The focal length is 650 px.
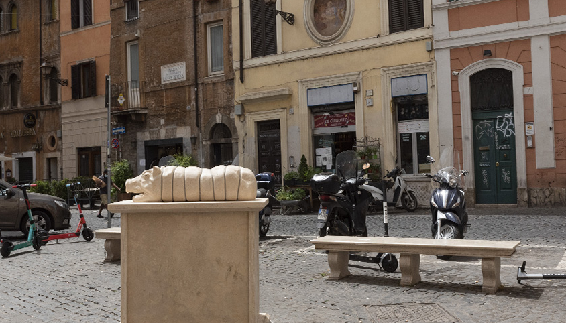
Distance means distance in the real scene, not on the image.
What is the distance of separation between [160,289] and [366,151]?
556 inches

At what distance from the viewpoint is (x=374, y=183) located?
1649 centimetres

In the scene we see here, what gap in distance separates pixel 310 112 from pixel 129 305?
16003 millimetres

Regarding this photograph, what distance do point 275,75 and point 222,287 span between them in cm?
1690

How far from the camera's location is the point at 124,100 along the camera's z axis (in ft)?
85.2

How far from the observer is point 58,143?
2940 cm

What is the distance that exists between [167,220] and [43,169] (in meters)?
27.6

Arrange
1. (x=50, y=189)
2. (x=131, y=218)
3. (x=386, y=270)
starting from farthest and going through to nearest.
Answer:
(x=50, y=189) → (x=386, y=270) → (x=131, y=218)

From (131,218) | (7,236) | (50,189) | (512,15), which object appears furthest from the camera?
(50,189)

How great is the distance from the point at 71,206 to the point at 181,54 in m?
7.40

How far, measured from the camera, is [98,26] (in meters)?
27.5

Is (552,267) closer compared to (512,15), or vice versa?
(552,267)

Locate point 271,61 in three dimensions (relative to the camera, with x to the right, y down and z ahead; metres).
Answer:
(-0.36, -3.27, 21.19)

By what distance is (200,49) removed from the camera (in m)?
23.3

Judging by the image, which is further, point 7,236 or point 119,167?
point 119,167

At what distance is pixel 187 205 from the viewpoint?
181 inches

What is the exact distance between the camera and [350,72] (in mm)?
19185

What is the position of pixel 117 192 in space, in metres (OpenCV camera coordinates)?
(-5.34, 1.00, 20.81)

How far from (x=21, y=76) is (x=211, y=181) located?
29509 millimetres

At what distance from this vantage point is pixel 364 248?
22.1 ft

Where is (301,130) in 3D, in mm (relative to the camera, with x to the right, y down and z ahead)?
(576, -977, 20371)

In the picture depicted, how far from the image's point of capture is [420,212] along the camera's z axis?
1662 cm

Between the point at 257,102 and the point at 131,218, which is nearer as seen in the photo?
the point at 131,218
